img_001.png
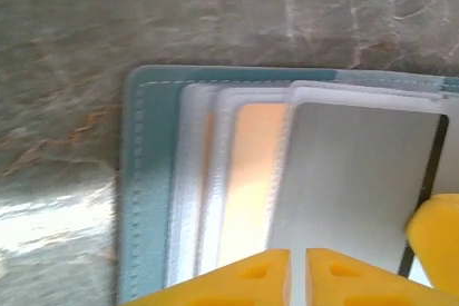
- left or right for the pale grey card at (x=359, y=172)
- right
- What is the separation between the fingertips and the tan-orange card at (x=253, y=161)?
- 0.034 metres
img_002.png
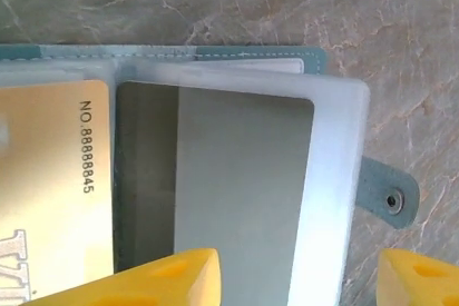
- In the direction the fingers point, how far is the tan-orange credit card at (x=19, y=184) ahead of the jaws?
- 0.013 metres
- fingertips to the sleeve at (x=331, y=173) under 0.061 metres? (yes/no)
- yes
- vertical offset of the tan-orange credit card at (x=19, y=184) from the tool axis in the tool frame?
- up by 0.012 metres
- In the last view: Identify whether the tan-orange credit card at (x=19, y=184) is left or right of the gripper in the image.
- left
